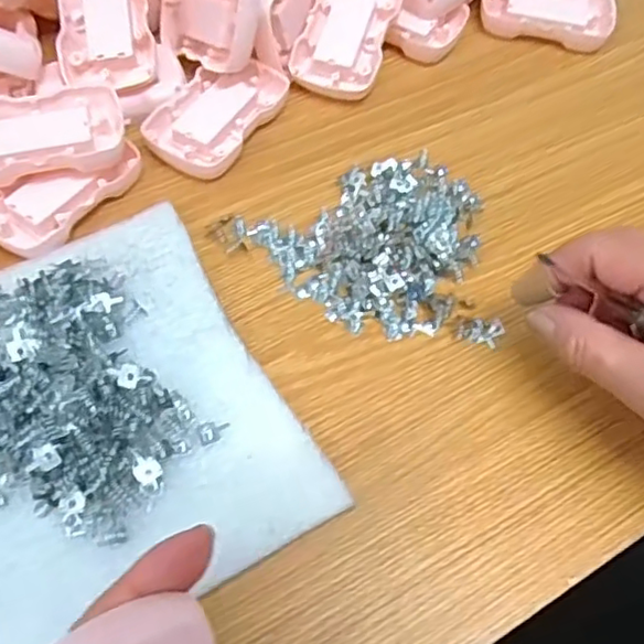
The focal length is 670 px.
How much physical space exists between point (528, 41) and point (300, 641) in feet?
1.323

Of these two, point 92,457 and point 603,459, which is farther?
point 603,459

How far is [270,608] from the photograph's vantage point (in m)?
0.270

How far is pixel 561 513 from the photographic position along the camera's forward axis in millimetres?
296

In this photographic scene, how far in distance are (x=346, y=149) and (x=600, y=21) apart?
21.5 centimetres

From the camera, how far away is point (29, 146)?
0.358 m

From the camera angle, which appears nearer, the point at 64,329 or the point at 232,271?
the point at 64,329

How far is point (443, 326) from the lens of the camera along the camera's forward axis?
0.340 meters

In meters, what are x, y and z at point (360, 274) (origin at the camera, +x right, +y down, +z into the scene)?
(0.020, -0.025, 0.345)

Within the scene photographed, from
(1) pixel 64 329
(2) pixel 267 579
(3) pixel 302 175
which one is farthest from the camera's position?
(3) pixel 302 175

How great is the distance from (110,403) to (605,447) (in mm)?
224

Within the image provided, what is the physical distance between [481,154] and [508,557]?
237 mm

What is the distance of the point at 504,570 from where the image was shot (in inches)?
11.10

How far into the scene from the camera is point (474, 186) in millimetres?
395

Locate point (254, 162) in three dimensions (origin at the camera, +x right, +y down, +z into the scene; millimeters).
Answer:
(-40, -93, 394)

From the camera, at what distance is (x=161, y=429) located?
291 mm

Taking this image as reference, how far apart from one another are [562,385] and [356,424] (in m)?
0.103

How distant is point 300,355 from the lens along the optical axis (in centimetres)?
33.0

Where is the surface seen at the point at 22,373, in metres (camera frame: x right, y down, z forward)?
(-0.127, 0.022, 0.285)

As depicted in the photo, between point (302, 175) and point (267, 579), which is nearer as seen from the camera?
point (267, 579)

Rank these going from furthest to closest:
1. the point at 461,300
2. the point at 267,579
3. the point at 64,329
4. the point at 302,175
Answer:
the point at 302,175, the point at 461,300, the point at 64,329, the point at 267,579

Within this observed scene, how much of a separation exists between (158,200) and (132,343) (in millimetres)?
97

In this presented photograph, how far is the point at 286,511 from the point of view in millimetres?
281
